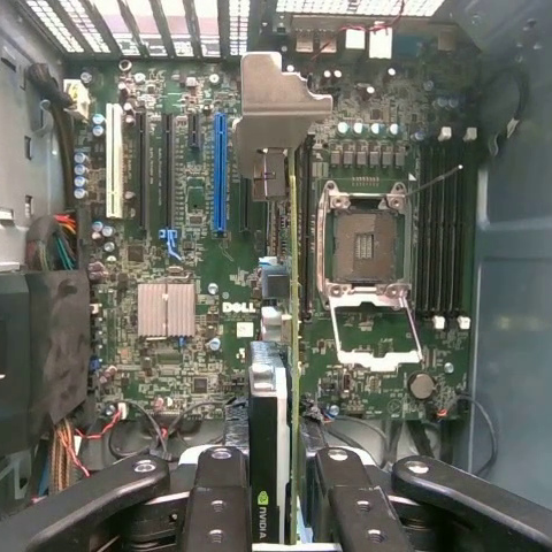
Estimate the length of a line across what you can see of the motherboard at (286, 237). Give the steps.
Physical size ~ 31.1 cm
Edges: (80, 250), (471, 227)
Size in the image = sqrt((471 - 80)**2 + (250 - 227)**2) = 392 px
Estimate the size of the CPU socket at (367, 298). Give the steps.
Physical size ~ 13.9 cm
Edges: (360, 193), (373, 370)
Size in the image = sqrt((373 - 360)**2 + (370 - 193)**2) = 177 px
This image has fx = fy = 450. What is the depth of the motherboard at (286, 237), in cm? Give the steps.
Distance from the camera = focal length * physical size / size in the image = 450 * 31.1 / 392 = 35.7 cm
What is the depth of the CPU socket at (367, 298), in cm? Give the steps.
Distance from the camera = focal length * physical size / size in the image = 450 * 13.9 / 177 = 35.3 cm
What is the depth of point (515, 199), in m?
0.320
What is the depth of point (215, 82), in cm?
35.4
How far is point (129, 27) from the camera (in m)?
0.304
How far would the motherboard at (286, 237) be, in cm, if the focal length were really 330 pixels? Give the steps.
Distance from the camera = focal length * physical size / size in the image = 330 * 31.1 / 392 = 26.2 cm
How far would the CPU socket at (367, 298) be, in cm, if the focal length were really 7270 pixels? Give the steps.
Distance from the camera = focal length * physical size / size in the image = 7270 * 13.9 / 177 = 570.9 cm
